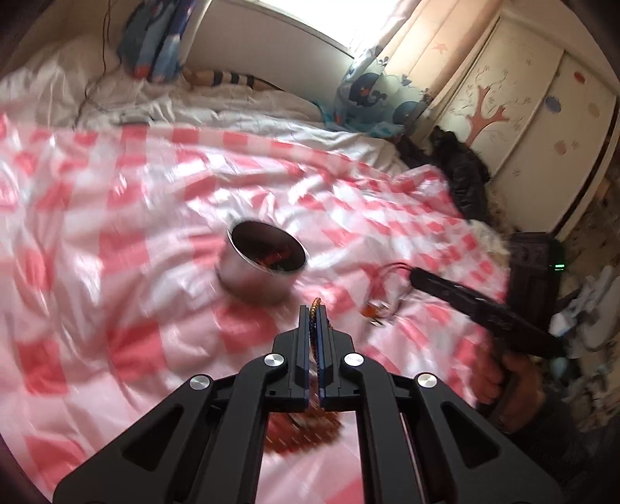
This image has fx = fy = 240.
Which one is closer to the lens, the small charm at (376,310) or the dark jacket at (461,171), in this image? The small charm
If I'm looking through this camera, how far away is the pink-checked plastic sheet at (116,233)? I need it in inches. 7.5 in
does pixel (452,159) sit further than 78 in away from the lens No
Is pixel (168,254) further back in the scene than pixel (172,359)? Yes
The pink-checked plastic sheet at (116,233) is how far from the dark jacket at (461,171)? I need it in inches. 44.6 in
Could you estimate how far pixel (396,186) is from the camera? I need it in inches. 32.3 in
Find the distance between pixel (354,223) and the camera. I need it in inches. 18.1 in
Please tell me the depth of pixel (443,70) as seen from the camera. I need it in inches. 38.1 in
